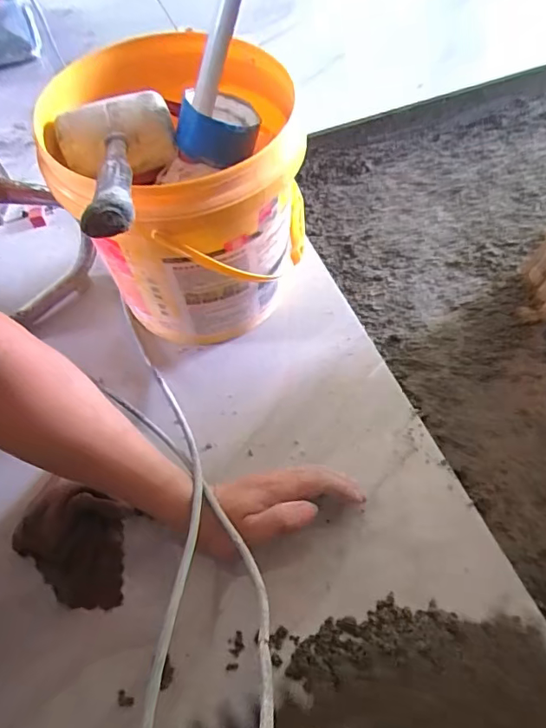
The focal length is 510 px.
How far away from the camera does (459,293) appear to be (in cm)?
75.2

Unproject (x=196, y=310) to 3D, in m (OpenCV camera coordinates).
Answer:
(-0.082, -0.057, 0.552)

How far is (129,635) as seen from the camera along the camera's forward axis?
0.461m

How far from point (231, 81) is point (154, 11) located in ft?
2.075

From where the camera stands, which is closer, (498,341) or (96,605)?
(96,605)

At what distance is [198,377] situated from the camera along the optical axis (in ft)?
1.963

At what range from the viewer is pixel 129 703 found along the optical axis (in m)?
0.433

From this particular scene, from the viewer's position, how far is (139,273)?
50.6 centimetres

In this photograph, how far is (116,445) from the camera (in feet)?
1.413

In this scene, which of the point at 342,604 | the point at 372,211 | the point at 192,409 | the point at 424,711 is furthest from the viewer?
the point at 372,211

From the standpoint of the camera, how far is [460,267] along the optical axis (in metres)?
0.776

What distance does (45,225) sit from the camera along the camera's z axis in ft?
2.343

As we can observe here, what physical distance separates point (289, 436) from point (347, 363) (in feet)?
0.378

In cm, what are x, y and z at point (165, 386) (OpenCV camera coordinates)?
(-12.1, 2.5, 58.2)

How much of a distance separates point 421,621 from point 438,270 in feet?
1.648

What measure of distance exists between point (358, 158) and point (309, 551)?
2.196 feet

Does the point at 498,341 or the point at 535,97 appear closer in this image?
the point at 498,341

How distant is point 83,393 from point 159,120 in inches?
10.12

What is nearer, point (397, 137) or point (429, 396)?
point (429, 396)

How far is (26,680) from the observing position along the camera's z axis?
17.51 inches

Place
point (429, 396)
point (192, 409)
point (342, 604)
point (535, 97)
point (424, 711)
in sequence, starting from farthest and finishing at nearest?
point (535, 97), point (429, 396), point (192, 409), point (342, 604), point (424, 711)

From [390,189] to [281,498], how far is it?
61.5 cm

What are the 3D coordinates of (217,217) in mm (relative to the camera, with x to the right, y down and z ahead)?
(-47, -125, 437)
